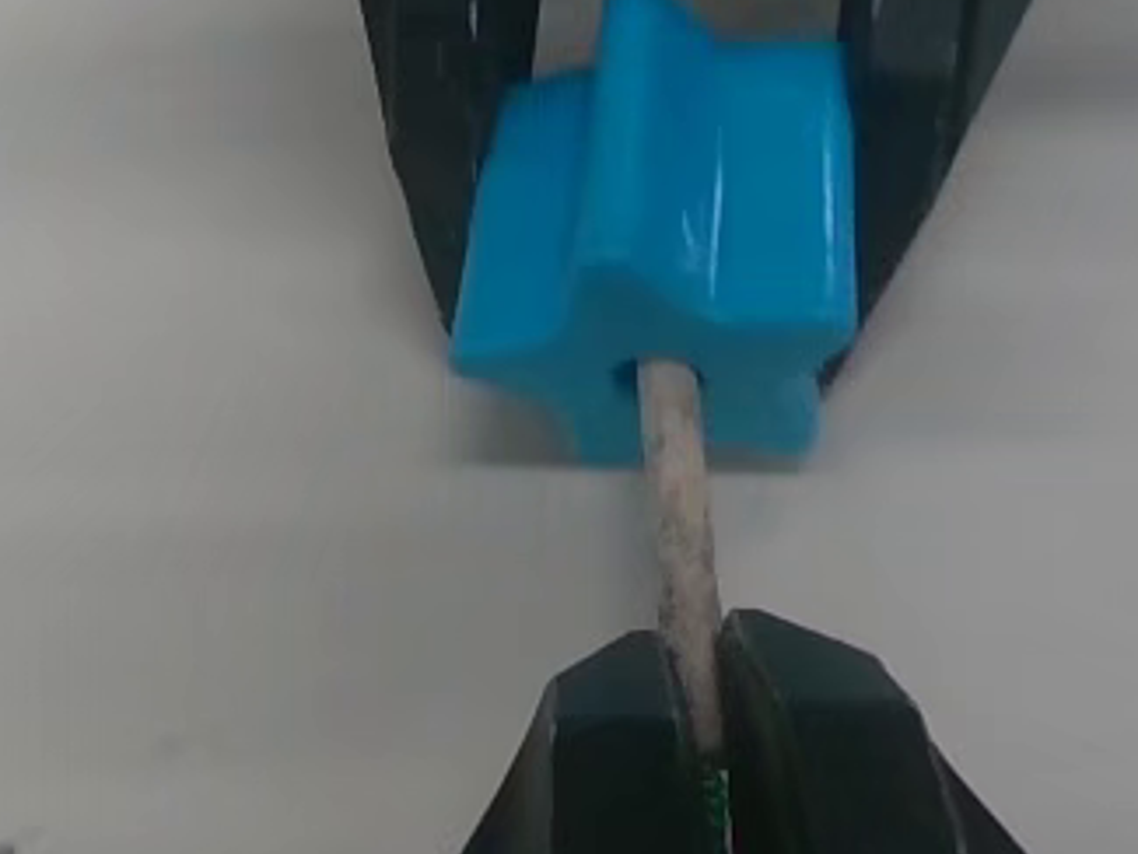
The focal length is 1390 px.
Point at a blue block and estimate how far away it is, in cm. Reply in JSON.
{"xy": [667, 264], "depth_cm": 10.3}
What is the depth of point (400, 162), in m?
0.121
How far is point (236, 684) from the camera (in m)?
0.119
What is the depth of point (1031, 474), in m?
0.121
